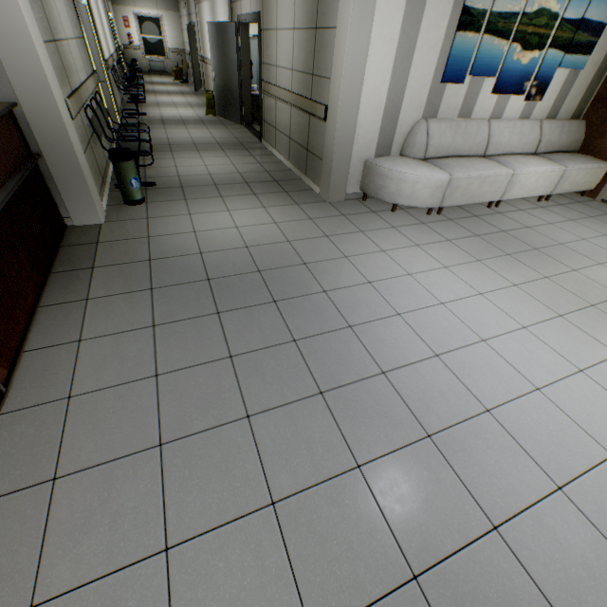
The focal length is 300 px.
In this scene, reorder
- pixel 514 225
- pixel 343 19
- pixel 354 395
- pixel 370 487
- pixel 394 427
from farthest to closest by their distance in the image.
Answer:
pixel 514 225 > pixel 343 19 > pixel 354 395 > pixel 394 427 > pixel 370 487

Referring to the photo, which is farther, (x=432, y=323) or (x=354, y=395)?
(x=432, y=323)

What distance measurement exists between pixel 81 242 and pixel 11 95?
1.34 m

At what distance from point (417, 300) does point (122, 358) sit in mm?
2520

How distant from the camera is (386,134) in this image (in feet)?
14.1

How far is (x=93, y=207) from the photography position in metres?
3.46

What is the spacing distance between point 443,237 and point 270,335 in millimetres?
2820

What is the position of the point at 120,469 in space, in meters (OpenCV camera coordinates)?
(-0.96, 0.87, 1.60)

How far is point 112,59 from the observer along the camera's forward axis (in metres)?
8.42

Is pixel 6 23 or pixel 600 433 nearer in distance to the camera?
pixel 600 433

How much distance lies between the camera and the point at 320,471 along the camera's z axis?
166 centimetres

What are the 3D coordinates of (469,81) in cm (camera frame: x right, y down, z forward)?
(234, -313, 427)

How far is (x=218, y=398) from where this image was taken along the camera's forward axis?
6.42 feet

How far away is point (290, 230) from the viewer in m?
3.79

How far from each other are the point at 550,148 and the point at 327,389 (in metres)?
6.23

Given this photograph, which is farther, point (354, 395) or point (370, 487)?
point (354, 395)

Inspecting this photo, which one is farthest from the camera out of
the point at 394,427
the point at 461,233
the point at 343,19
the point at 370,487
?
the point at 461,233

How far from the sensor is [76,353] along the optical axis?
7.04 ft

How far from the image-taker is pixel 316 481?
5.33ft

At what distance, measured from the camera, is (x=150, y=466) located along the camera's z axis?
5.33 ft

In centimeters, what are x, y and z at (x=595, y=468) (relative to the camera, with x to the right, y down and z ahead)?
(172, 97, 179)

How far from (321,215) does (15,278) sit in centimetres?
324

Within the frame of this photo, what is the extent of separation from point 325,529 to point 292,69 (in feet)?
19.3
